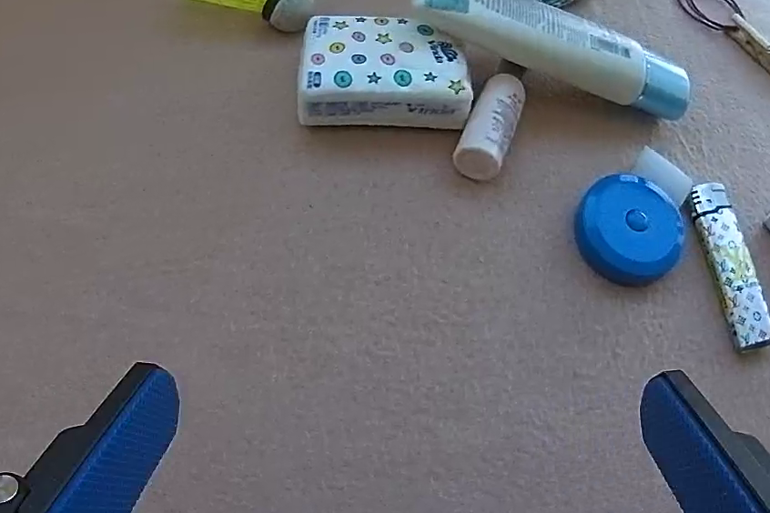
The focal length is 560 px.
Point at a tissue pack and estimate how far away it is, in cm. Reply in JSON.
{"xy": [381, 75], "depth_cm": 23.2}
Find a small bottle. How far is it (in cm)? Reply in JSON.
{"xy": [491, 130], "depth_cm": 23.2}
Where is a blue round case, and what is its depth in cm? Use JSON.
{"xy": [627, 226], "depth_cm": 22.0}
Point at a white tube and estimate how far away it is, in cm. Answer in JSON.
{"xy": [545, 30], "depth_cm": 23.9}
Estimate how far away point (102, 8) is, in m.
0.288
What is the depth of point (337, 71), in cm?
23.0
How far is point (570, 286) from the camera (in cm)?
21.9
